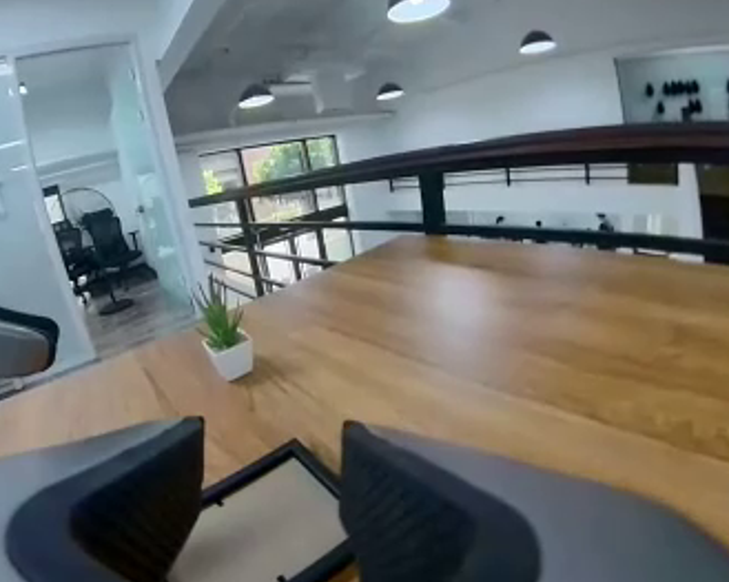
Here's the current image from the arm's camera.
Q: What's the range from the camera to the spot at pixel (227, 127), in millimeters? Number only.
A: 4393
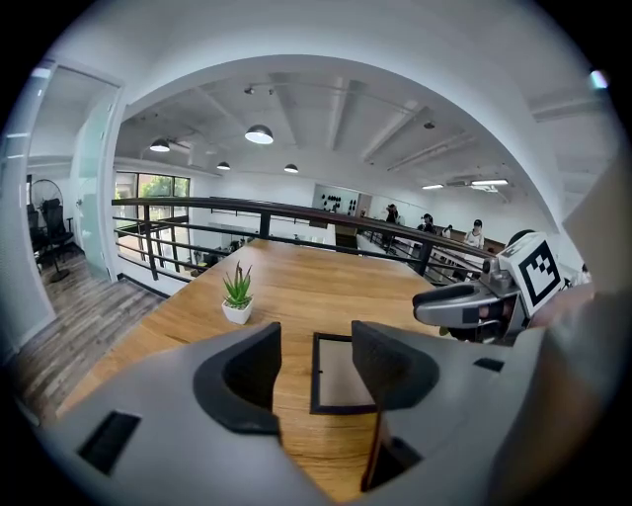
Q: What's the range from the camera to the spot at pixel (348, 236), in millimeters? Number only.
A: 5534
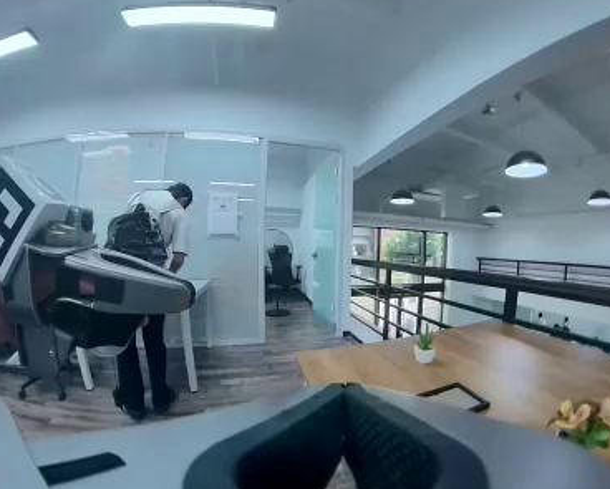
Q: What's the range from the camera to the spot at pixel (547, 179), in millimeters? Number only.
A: 3977
